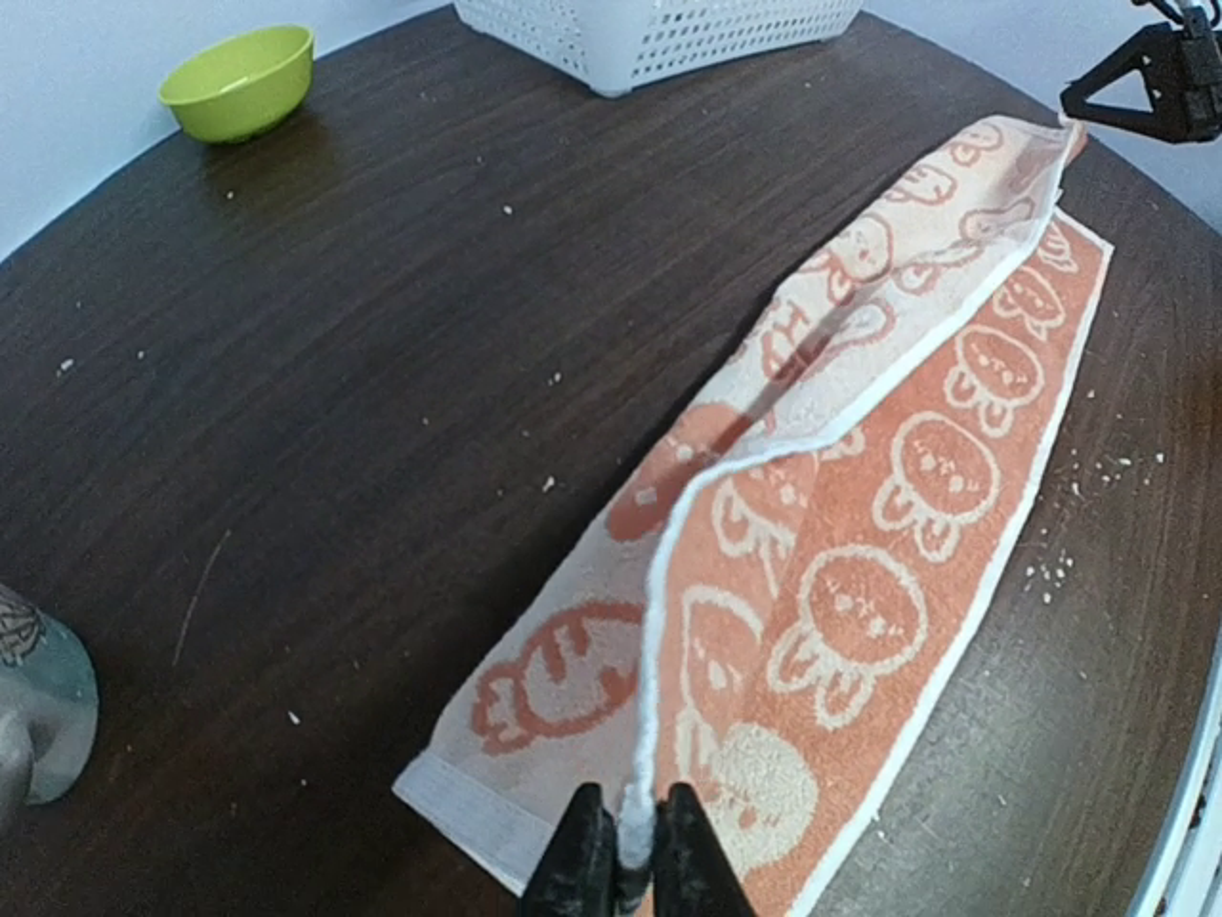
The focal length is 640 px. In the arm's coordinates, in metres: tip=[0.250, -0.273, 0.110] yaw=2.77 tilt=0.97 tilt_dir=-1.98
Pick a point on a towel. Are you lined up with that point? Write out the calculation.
Towel: at (749, 635)
Spot straight below the gripper: (633, 811)
Gap right in the image ~ 0.043 m
Gap up in the image ~ 0.058 m
Image right, in the arm's axes = (cos(yaw), sin(yaw)) = (cos(2.77), sin(2.77)) = (-0.932, 0.363)
Image up, in the arm's axes = (-sin(yaw), cos(yaw)) = (-0.363, -0.932)
Move = gap right * image right + gap up * image up = 0.043 * (-0.932, 0.363) + 0.058 * (-0.363, -0.932) = (-0.061, -0.038) m
New position = tip + move = (0.250, -0.273) + (-0.061, -0.038) = (0.189, -0.311) m
Distance to move = sqrt((-0.061)**2 + (-0.038)**2) = 0.072 m
Lined up (within 0.02 m)? 0.072 >= 0.02, so no
